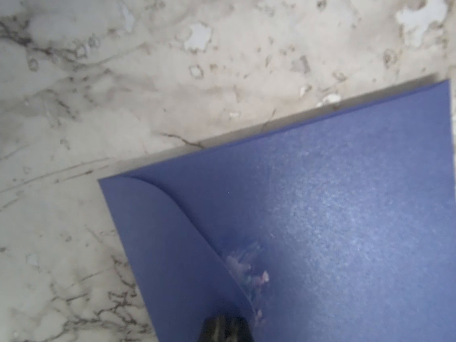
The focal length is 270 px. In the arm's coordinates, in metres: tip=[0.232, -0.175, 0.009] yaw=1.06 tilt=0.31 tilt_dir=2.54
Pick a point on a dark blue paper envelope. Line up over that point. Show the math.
Dark blue paper envelope: pixel (295, 227)
Where the gripper would land: (223, 326)
Offset right in the image ≈ 0.024 m
Offset up in the image ≈ 0.034 m
Image right, in the arm's axes = (cos(yaw), sin(yaw)) = (cos(1.06), sin(1.06)) = (0.489, 0.872)
Image up, in the arm's axes = (-sin(yaw), cos(yaw)) = (-0.872, 0.489)
Move = offset right × image right + offset up × image up = 0.024 × (0.489, 0.872) + 0.034 × (-0.872, 0.489) = (-0.018, 0.038) m
Target = tip + move = (0.232, -0.175) + (-0.018, 0.038) = (0.214, -0.137) m
Distance to move = √((-0.018)² + 0.038²) = 0.042 m
Already lined up (within 0.02 m)? 0.042 ≥ 0.02, so no
